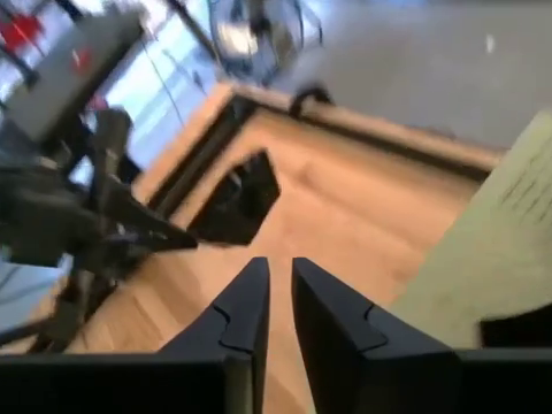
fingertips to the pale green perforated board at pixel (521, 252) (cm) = 20.5
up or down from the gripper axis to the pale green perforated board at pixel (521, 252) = down
